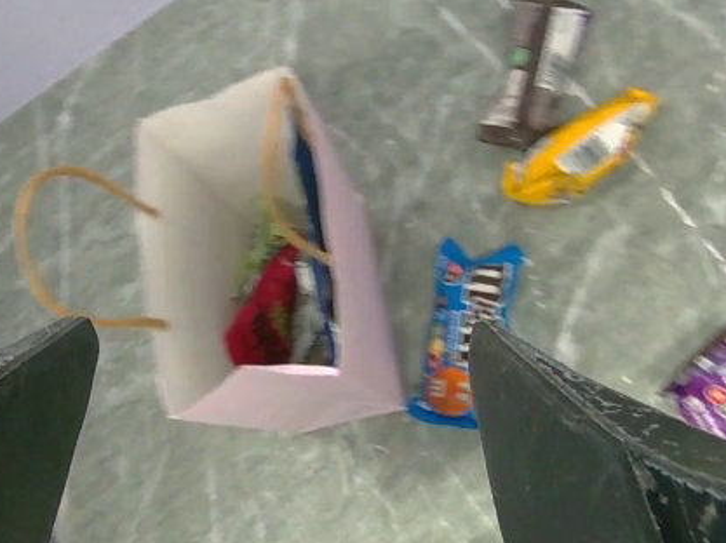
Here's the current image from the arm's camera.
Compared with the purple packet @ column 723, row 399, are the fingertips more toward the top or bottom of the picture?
top
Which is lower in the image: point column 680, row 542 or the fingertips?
point column 680, row 542
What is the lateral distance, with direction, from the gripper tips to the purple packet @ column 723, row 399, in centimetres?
24.0 right
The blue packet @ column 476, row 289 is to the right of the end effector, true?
yes
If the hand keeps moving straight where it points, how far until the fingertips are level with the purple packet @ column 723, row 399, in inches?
4.3
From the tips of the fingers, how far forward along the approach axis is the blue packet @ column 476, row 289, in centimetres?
19.1
